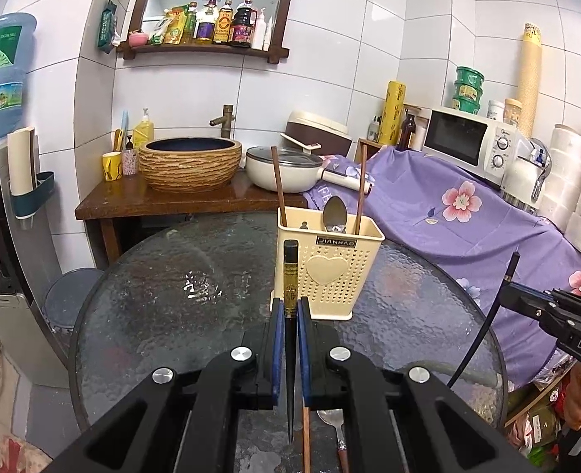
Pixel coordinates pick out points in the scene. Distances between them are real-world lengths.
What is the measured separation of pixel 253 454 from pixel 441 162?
114.3 cm

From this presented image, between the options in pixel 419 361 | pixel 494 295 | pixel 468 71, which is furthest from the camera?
pixel 468 71

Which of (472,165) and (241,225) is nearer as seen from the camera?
(241,225)

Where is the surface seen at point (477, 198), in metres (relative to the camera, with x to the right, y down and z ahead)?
(0.662, -0.136, 0.718)

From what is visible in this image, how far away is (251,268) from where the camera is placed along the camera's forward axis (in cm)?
49.1

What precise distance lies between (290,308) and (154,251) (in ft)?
1.54

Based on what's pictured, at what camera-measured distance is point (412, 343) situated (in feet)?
1.18

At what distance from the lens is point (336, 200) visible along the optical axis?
36.3 cm

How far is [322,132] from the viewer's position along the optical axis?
1.01m

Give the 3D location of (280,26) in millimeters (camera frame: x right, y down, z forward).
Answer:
(-49, -966, 882)

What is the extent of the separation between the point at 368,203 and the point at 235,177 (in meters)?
0.53

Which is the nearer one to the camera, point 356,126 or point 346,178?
point 346,178

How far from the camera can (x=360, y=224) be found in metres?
0.38

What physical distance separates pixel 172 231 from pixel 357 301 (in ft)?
1.46

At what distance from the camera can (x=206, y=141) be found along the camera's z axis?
986mm

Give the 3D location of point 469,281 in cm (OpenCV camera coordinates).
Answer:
(56.9, 14.3, 65.9)

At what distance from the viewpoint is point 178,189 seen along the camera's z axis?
757mm

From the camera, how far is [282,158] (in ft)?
2.78

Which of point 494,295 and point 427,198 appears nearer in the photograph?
point 494,295

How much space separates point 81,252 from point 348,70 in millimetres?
1486

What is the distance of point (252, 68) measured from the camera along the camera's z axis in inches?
38.68

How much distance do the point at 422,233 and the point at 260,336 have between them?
2.776 ft

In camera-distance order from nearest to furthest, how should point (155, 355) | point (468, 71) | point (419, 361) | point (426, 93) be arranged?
point (155, 355) < point (419, 361) < point (468, 71) < point (426, 93)
